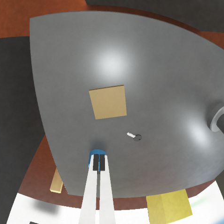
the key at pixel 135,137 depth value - 11.0 in.
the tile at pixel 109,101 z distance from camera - 8.9 in.
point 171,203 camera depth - 38.4 in.
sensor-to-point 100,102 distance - 8.9 in.
